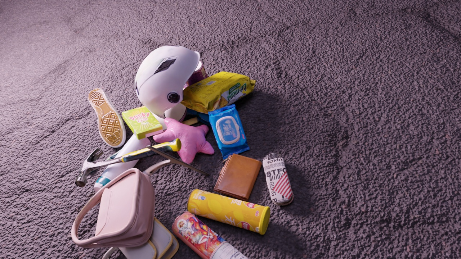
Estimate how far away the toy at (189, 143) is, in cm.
103.1
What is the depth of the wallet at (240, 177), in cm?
96.1
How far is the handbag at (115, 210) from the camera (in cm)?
85.7
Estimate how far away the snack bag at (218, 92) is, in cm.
114.1
